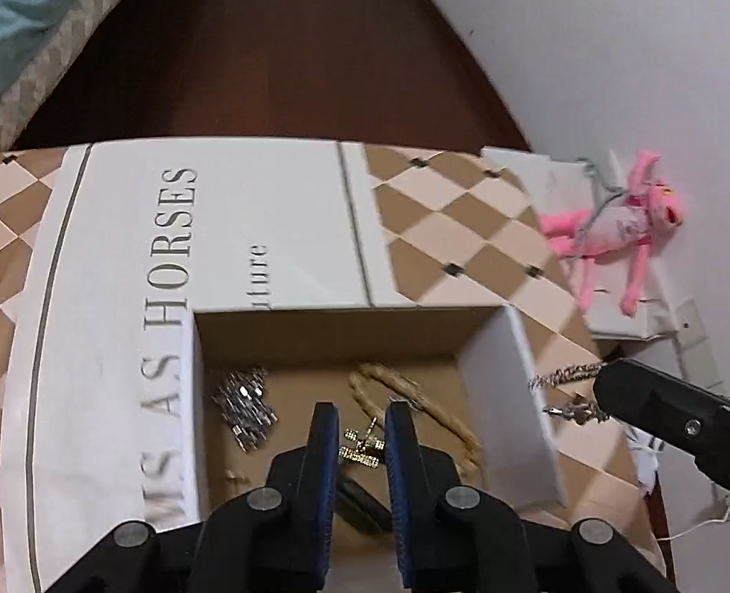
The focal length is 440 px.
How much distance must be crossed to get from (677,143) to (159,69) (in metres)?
1.338

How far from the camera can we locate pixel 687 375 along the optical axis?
0.675 meters

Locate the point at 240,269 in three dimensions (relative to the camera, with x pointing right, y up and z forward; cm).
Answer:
(-8.5, 1.9, 29.0)

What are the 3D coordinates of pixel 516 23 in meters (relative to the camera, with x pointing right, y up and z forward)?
(0.492, 0.879, 1.145)

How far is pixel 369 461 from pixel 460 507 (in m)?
0.180

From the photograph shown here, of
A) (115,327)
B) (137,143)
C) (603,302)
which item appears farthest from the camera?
(603,302)

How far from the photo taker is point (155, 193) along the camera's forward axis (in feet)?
0.993

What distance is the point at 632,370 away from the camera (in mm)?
122

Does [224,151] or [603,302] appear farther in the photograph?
[603,302]

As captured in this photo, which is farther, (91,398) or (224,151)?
(224,151)

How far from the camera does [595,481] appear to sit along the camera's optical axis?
27.6 centimetres

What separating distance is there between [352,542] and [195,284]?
0.190 meters

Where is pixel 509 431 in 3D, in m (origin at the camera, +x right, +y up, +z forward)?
(0.085, -0.079, 0.239)

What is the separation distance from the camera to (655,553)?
0.248m

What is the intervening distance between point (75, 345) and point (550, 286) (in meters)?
0.375

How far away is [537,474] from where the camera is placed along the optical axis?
8.31 inches

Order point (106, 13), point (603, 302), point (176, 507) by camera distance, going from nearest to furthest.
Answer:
point (176, 507) → point (106, 13) → point (603, 302)

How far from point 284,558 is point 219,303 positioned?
0.748 ft

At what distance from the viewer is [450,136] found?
122.3 cm

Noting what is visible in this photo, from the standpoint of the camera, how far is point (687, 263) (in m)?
0.681

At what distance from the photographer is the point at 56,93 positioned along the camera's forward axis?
903mm

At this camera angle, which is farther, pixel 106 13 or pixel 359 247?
pixel 106 13

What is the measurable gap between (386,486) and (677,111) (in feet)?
2.934
